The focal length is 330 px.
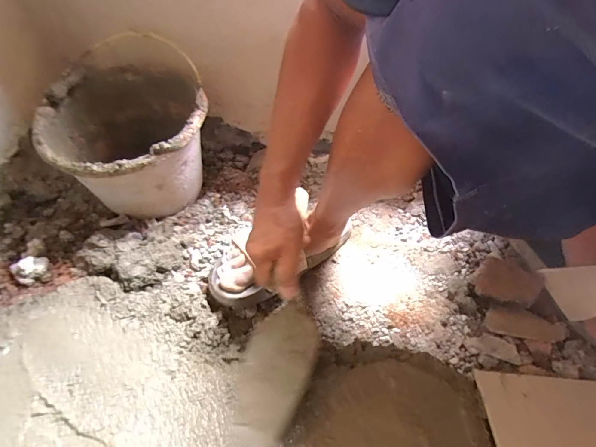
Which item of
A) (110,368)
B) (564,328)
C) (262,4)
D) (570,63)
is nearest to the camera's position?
(570,63)

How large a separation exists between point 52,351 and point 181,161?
0.319 meters

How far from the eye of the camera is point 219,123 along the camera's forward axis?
76.0 cm

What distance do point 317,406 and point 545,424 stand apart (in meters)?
0.243

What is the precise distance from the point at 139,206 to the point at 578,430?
66.7 centimetres

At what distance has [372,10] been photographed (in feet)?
0.781

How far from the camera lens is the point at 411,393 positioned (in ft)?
1.210

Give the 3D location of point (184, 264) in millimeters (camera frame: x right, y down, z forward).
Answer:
(-189, 69, 550)

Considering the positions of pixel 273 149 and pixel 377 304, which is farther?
pixel 377 304

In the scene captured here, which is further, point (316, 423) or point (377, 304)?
point (377, 304)

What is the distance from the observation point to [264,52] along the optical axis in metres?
0.678

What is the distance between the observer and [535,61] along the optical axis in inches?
8.49

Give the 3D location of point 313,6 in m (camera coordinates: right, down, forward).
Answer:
(0.014, -0.202, 0.309)

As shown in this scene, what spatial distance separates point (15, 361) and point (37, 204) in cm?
35.1

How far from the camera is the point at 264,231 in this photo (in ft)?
1.227

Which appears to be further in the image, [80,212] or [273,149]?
[80,212]

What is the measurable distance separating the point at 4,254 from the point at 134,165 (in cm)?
28.6

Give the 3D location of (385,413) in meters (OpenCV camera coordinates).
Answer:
(0.093, 0.202, 0.354)

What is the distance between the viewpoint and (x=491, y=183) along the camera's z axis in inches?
11.62

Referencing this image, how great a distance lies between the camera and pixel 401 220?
25.13 inches

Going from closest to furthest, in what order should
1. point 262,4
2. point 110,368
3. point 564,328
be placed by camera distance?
point 110,368 < point 564,328 < point 262,4

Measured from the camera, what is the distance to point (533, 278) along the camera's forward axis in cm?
48.5

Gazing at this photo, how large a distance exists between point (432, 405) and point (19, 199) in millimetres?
753
